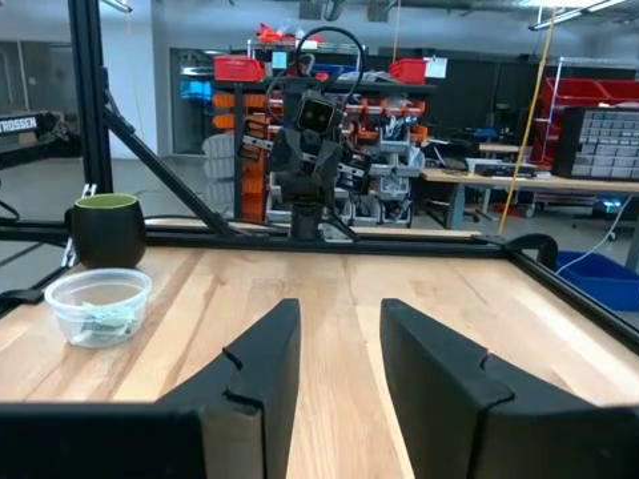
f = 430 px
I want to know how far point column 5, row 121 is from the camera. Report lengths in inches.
The depth is 28.9 inches.

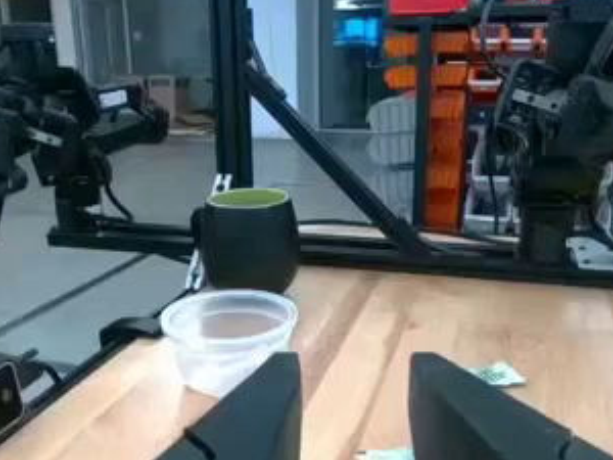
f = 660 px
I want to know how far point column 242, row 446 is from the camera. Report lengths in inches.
The depth is 2.8 inches.

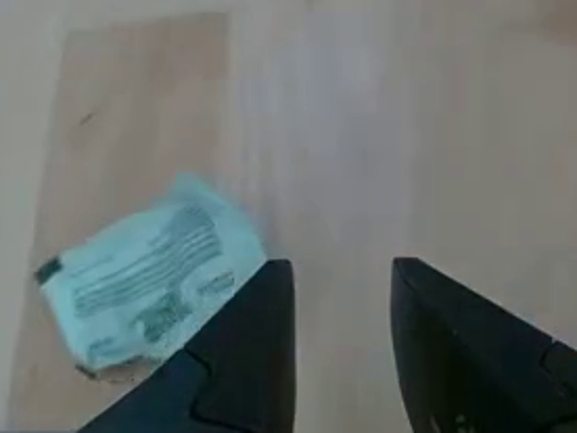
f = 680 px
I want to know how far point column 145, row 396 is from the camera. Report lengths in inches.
The depth is 2.6 inches.

